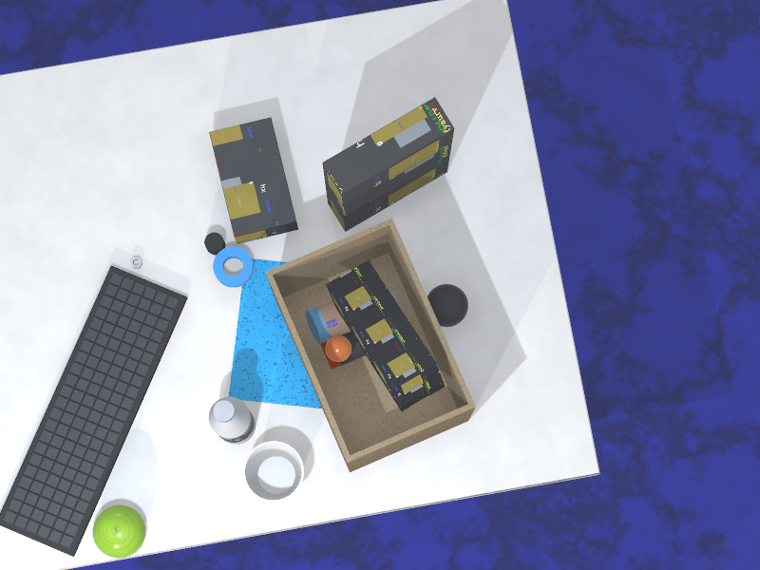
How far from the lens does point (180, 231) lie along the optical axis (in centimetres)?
283.5

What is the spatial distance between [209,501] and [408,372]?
42.9 cm

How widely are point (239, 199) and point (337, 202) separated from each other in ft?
0.586

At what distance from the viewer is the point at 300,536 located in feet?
11.248

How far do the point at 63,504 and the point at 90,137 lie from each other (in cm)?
58.3

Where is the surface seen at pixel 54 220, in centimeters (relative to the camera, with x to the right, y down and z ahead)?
(-51.4, -10.1, 283.8)

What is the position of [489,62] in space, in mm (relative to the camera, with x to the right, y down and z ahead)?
(176, -357, 2881)

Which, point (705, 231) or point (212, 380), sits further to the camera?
point (705, 231)

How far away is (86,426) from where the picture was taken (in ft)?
9.077

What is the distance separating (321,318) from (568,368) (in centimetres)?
40.2

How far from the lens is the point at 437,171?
280.0 centimetres

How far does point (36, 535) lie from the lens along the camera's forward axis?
274.2cm

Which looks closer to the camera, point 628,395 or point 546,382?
point 546,382

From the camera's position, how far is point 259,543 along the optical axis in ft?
11.240

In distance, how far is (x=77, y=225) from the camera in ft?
9.306

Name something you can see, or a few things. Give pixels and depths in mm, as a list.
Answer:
- ball (448,304): 2748 mm
- box (254,180): 2782 mm

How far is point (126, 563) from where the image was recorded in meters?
3.419

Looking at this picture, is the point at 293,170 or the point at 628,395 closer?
the point at 293,170
